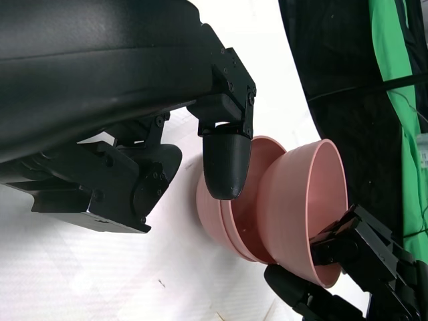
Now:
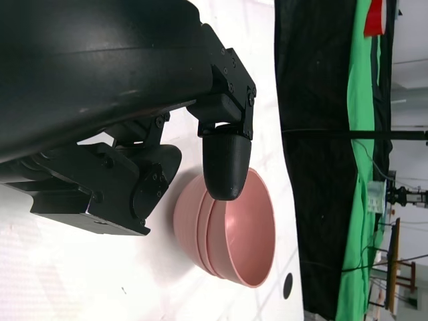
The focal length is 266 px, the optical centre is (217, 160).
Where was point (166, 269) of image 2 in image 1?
[203, 256]
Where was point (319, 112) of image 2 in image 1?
[344, 69]
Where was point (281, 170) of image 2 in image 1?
[313, 137]
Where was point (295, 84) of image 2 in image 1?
[312, 46]
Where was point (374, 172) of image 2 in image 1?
[421, 124]
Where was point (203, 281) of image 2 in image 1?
[248, 265]
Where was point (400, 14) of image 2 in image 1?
out of view
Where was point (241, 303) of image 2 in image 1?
hidden
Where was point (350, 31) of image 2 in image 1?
out of view
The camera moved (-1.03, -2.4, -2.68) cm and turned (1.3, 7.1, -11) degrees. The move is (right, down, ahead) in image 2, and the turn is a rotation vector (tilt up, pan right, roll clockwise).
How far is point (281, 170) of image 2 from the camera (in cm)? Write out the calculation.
In image 1: (313, 137)
Lens distortion: small
With the camera's turn undone = (313, 137) rotated by (-1.3, -7.1, 11) degrees = (279, 159)
Parallax in y = 159 - 170 = -11 px
Pixels from centre = 159 - 160 = -1 px
Depth = (focal length * move down - pixels from centre * move ahead) / parallax = (266 * (-2.4) - (-1) * (-2.68)) / (-11) = (-638.4 - 2.68) / (-11) = -641.08 / (-11) = 58.3 cm
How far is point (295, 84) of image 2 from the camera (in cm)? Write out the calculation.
In image 1: (312, 46)
Lens distortion: small
With the camera's turn undone = (312, 46) rotated by (-1.3, -7.1, 11) degrees = (294, 73)
Parallax in y = 73 - 84 = -11 px
Pixels from centre = 73 - 160 = -87 px
Depth = (focal length * move down - pixels from centre * move ahead) / parallax = (266 * (-2.4) - (-87) * (-2.68)) / (-11) = (-638.4 - 233.16) / (-11) = -871.56 / (-11) = 79.2 cm
